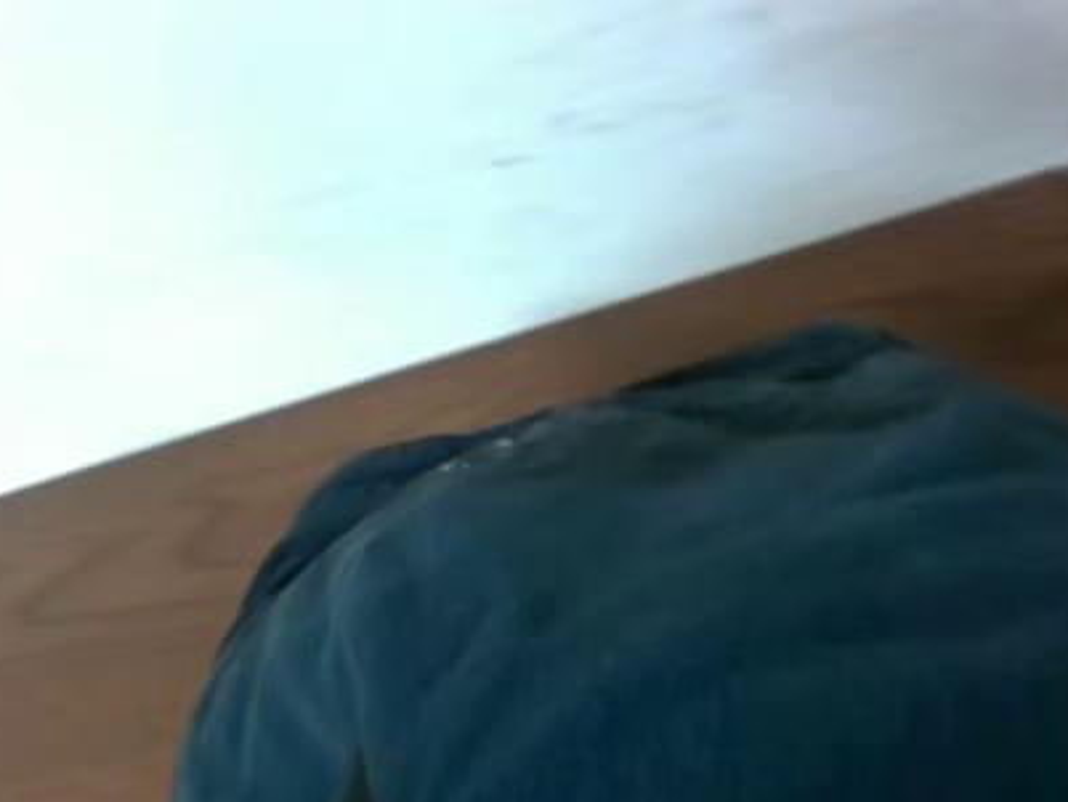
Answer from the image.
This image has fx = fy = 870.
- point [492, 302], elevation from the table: 3.4 cm
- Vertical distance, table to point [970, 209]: 0.0 cm
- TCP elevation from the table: 34.0 cm
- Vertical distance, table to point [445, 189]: 12.9 cm
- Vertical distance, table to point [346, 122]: 18.7 cm
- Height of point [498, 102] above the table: 16.6 cm
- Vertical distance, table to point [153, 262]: 15.3 cm
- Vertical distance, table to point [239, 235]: 14.9 cm
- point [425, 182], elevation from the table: 13.7 cm
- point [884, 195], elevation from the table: 1.7 cm
